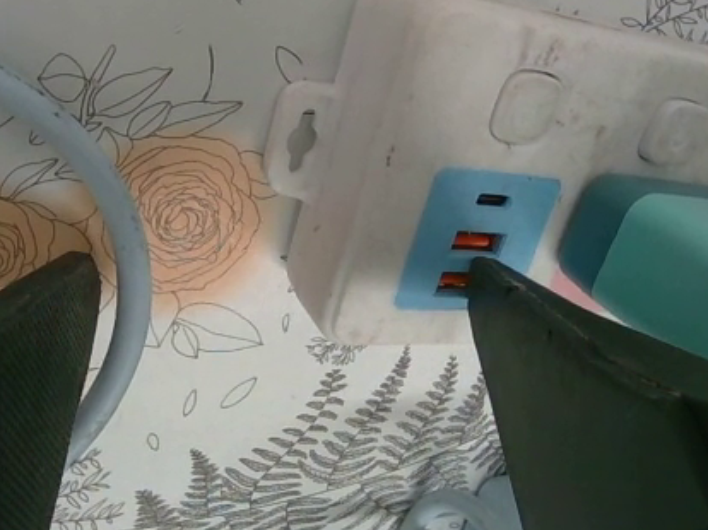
depth at the power strip @ (419, 115) (inches): 5
L/R offset to the power strip @ (419, 115) (inches; use signs: + is left): -1
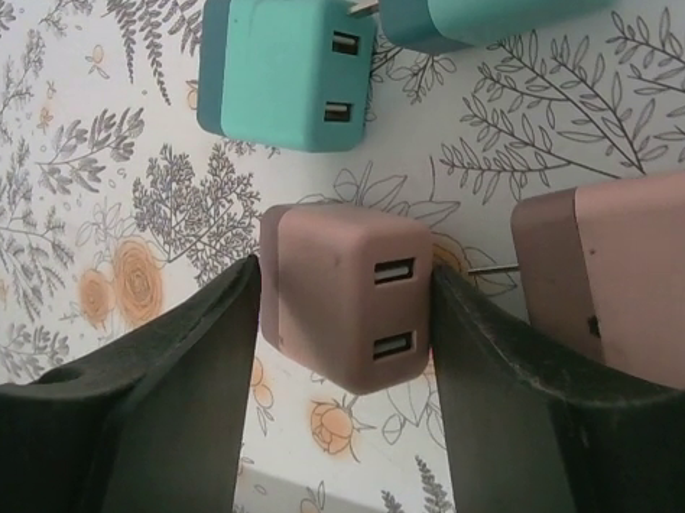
depth at the pink plug @ (347, 308) (inches): 5
